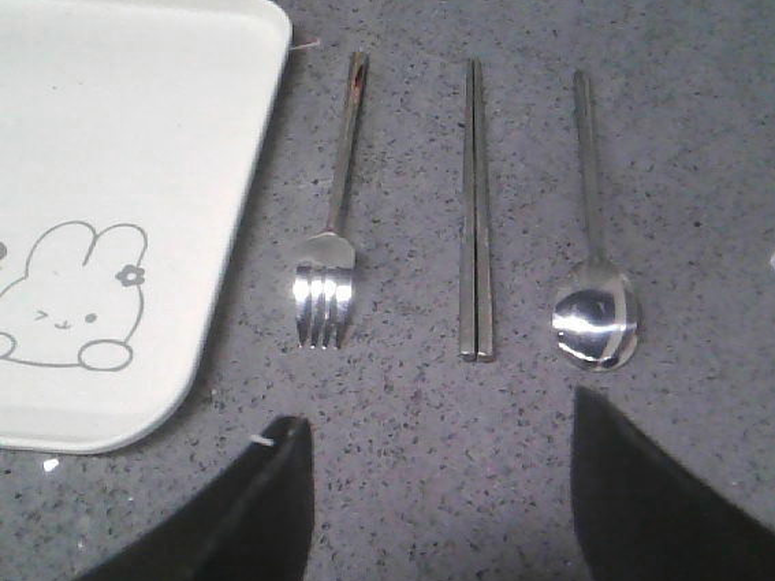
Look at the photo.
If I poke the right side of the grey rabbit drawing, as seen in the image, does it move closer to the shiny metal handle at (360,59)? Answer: No
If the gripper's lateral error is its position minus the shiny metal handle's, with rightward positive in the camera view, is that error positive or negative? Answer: Positive
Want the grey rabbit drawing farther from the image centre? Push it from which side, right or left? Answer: Right
